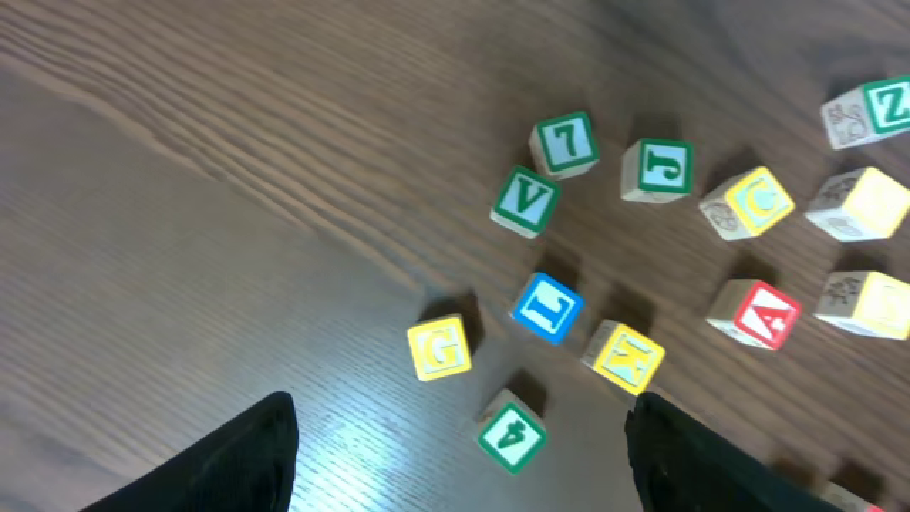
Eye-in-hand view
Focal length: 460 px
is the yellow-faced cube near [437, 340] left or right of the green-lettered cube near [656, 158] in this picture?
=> left
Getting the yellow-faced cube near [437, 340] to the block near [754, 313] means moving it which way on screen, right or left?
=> right
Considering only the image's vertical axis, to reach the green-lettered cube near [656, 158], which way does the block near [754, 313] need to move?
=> up
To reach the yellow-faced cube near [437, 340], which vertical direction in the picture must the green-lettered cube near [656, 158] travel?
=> down
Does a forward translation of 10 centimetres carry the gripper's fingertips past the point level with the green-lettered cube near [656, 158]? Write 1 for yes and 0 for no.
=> 0
